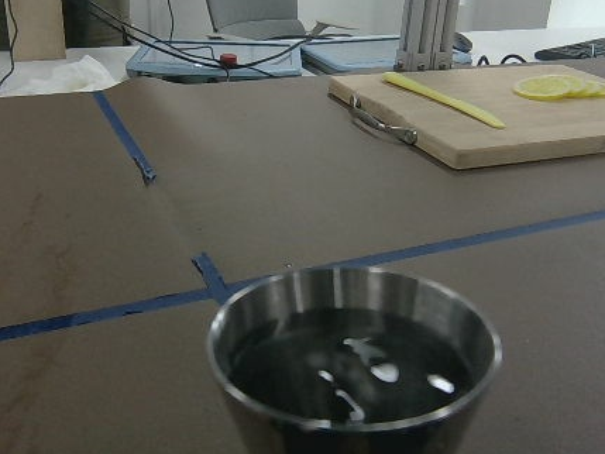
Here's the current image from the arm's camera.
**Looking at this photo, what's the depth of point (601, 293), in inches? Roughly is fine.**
Looks like 15 inches.

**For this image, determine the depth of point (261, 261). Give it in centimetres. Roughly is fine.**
Estimated at 38 centimetres.

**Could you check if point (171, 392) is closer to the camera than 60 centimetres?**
yep

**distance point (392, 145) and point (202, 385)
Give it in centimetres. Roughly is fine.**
About 34 centimetres apart.

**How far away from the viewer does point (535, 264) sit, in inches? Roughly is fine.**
Estimated at 16 inches.

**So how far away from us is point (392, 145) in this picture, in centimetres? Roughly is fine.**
About 57 centimetres.

